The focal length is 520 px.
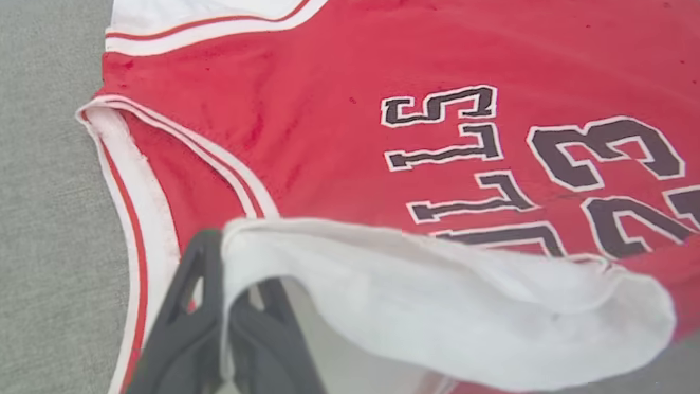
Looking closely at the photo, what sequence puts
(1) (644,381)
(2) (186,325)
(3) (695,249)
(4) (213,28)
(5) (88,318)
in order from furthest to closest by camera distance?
(4) (213,28) → (3) (695,249) → (1) (644,381) → (5) (88,318) → (2) (186,325)

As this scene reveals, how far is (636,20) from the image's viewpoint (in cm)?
41.6

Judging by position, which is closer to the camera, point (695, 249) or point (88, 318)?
point (88, 318)

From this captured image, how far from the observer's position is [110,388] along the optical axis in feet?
0.602

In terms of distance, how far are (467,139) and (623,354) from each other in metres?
0.198

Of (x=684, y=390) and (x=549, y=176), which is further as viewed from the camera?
(x=549, y=176)

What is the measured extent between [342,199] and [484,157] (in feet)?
0.282

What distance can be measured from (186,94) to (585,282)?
9.12 inches

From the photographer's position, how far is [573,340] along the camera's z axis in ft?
0.373

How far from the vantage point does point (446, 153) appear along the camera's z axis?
11.45 inches

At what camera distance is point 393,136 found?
0.958ft

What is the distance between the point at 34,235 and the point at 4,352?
5.6 cm

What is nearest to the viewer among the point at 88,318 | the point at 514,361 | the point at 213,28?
the point at 514,361

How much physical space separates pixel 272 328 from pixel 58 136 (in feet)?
0.767

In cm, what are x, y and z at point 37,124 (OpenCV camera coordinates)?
(-17.0, -4.0, 25.7)

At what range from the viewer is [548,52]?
14.13 inches

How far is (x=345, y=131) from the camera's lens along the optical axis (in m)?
0.288

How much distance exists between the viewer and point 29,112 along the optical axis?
0.861ft

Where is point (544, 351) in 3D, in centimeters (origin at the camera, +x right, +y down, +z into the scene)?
(3.9, 3.1, 11.3)

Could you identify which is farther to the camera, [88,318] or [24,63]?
[24,63]

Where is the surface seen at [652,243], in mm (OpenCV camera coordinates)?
(145, 23, 278)

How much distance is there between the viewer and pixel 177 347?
0.233ft

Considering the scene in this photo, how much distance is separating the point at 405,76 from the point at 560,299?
231 mm
